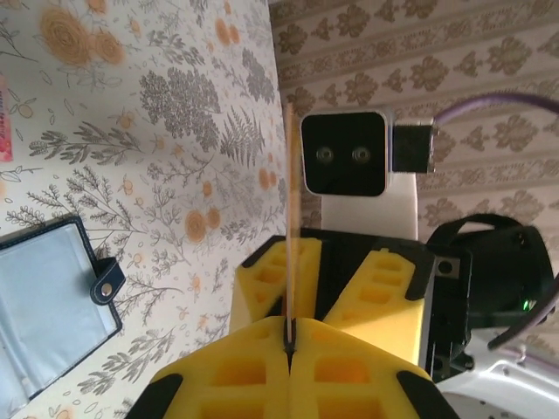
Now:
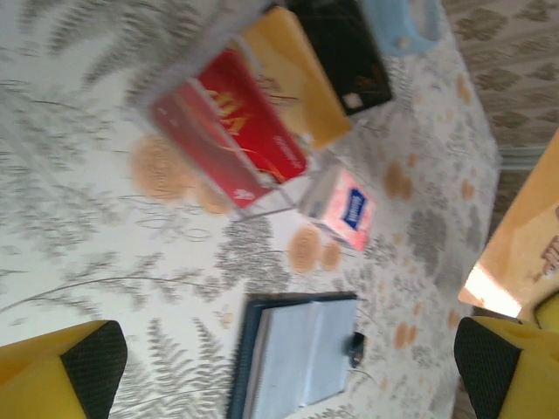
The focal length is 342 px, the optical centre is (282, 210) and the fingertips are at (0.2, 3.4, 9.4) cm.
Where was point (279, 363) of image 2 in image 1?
out of view
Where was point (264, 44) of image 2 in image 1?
out of view
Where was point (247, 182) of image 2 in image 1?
out of view
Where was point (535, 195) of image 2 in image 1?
out of view
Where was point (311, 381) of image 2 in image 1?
[32, 355]
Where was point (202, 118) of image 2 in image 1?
out of view
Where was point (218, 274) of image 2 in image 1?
out of view
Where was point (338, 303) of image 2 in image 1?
[30, 242]
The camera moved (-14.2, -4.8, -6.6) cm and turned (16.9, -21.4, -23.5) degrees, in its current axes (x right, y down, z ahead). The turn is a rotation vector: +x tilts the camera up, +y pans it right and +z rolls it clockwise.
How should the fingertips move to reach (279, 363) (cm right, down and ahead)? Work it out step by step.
Same point in image 1: out of view, so can't triangulate
Depth ≈ 27.3 cm
Right of the camera ≈ -0.2 cm
Down from the camera ≈ 12.4 cm
From the fingertips = (right, down, depth) - fingertips = (-0.2, 12.4, 27.3) - (0.2, 3.4, 9.4) = (-0.4, 9.0, 17.9) cm
Between the fingers? no
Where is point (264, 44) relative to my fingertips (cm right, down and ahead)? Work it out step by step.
Same point in image 1: out of view, so can't triangulate
Depth ≈ 18.3 cm
Right of the camera = (x - centre x) × depth / focal length = (264 - 282) × 18.3 / 342 = -1.0 cm
Down from the camera = (y - centre y) × depth / focal length = (44 - 210) × 18.3 / 342 = -8.9 cm
From the fingertips = (right, down, depth) - fingertips = (-1.0, -8.9, 18.3) - (0.2, 3.4, 9.4) = (-1.2, -12.3, 8.9) cm
Between the fingers? no
